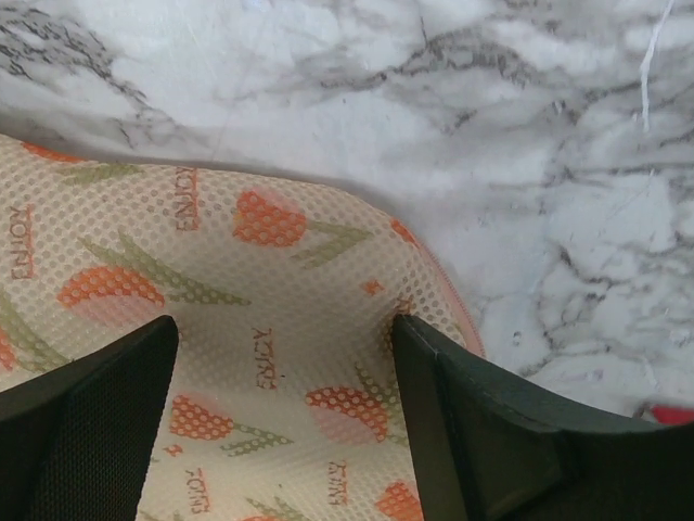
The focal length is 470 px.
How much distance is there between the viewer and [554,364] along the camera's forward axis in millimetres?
193

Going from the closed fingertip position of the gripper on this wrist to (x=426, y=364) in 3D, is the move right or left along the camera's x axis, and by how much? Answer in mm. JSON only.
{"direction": "right", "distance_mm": 39}

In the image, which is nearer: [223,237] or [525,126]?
[223,237]

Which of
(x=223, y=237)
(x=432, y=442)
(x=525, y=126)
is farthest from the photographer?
(x=525, y=126)

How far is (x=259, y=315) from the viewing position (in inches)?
5.72

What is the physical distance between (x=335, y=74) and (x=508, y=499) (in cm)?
12.9

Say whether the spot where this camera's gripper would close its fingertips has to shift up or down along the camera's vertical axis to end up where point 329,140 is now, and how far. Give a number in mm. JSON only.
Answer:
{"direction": "up", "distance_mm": 61}

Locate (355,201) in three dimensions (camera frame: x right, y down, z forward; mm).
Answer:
(2, -19, 151)

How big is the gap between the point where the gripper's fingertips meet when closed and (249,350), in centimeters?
1.4

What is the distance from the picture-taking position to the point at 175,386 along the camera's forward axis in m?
0.151

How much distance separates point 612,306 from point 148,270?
0.167 m

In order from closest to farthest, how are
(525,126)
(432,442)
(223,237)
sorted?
(432,442) → (223,237) → (525,126)

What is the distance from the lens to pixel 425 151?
0.163 m

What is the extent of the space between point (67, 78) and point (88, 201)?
0.048 metres

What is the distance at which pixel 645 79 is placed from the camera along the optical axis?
15.6 centimetres

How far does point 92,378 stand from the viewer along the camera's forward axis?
0.087 m

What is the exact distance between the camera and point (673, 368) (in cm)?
19.5

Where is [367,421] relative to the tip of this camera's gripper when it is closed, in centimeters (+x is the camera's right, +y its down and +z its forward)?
(2.7, 3.3, 0.8)

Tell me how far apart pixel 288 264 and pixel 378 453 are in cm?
7.2

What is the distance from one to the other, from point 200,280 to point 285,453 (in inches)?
2.67

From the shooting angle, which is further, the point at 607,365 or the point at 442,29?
the point at 607,365

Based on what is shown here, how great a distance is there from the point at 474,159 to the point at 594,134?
0.039 m

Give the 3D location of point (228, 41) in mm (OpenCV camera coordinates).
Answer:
(-38, -70, 149)

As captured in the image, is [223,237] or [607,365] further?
[607,365]

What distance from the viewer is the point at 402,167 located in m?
0.164

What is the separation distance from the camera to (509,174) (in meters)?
0.166

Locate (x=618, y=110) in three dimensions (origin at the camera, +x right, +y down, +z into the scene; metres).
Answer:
(0.087, -0.048, 0.159)
